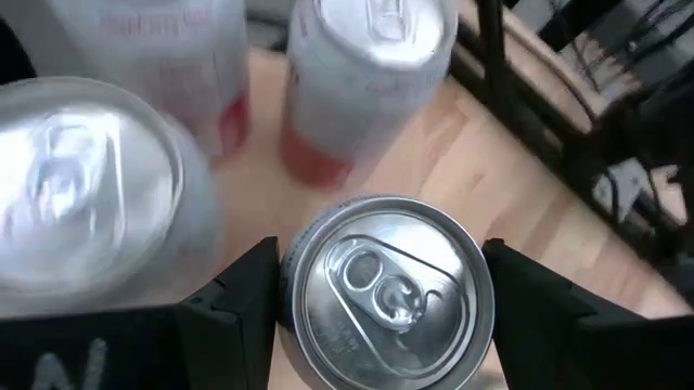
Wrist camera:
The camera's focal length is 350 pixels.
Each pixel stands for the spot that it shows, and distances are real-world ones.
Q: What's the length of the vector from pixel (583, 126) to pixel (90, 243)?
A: ~0.59 m
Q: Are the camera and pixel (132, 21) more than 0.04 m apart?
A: yes
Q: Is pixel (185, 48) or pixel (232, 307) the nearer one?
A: Pixel (232, 307) is in front.
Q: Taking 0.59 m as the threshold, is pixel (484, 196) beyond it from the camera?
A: no
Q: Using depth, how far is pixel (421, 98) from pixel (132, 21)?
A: Around 0.10 m, point to point.
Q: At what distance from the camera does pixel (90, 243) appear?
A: Its depth is about 0.08 m.
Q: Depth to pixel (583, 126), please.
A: It's about 0.50 m away.
